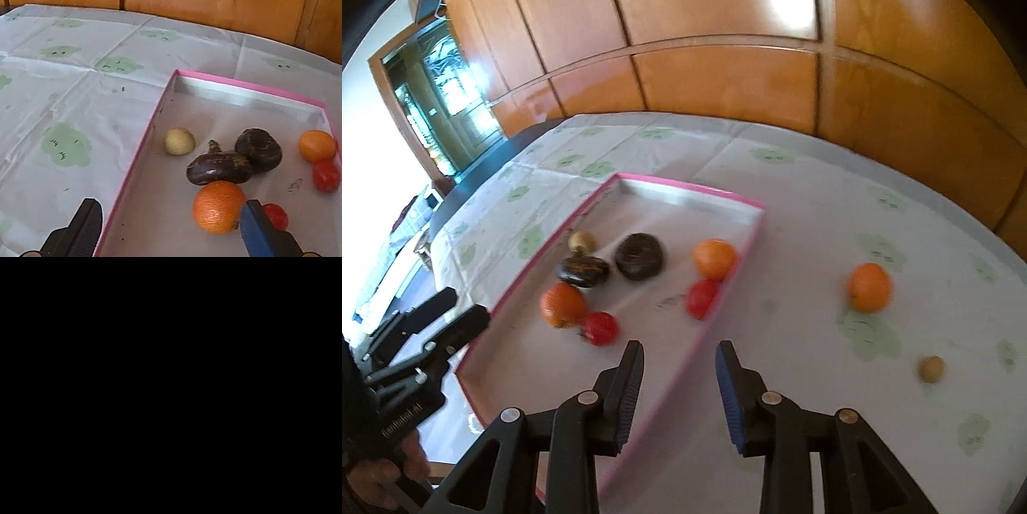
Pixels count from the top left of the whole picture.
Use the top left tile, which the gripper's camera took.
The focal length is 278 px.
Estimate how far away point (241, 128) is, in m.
0.296
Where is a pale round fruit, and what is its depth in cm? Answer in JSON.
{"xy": [180, 141], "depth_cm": 24.6}
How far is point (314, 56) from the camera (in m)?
0.479
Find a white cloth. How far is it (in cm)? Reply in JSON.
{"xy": [14, 109], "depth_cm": 30.0}
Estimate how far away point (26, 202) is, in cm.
21.1
